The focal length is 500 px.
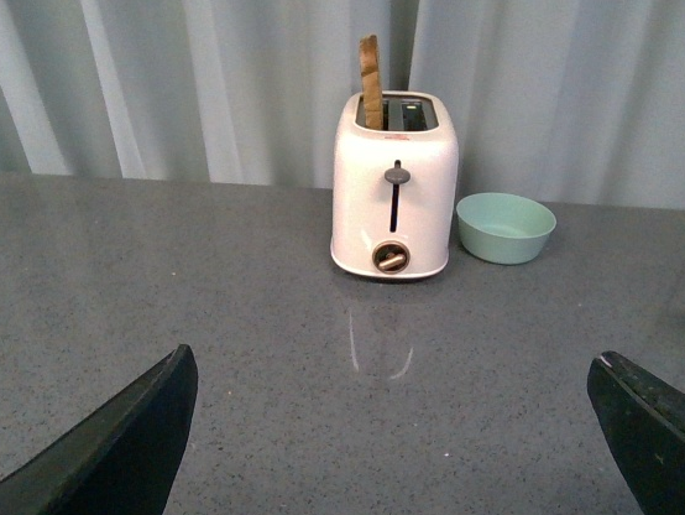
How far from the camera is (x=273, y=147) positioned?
2.540 ft

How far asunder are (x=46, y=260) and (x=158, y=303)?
0.189m

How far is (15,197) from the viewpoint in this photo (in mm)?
759

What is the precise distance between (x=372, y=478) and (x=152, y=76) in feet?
2.113

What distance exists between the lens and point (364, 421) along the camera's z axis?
1.286 feet

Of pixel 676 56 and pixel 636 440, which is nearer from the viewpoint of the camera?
pixel 636 440

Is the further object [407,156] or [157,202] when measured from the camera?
[157,202]

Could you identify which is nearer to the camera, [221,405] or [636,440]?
[636,440]

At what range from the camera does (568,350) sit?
466 millimetres

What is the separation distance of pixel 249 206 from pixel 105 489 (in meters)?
0.686

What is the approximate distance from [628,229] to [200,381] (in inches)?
23.71

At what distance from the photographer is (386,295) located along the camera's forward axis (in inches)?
21.30

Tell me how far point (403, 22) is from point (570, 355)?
46.4 centimetres

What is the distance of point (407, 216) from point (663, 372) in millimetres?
276

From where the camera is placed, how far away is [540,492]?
1.114ft

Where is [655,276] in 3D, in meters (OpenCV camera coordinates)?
(0.373, 0.023, 0.581)

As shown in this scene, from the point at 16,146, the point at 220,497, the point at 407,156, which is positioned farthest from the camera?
the point at 16,146

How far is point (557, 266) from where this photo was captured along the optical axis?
59.7 cm

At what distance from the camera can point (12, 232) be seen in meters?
0.663

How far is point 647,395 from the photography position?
0.270 ft

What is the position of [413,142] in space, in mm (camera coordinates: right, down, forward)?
(69, -111, 481)

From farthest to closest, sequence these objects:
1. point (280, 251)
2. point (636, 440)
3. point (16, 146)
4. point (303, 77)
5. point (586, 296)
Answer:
point (16, 146) → point (303, 77) → point (280, 251) → point (586, 296) → point (636, 440)

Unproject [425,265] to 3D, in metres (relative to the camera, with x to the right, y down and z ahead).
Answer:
(0.090, 0.009, 0.535)
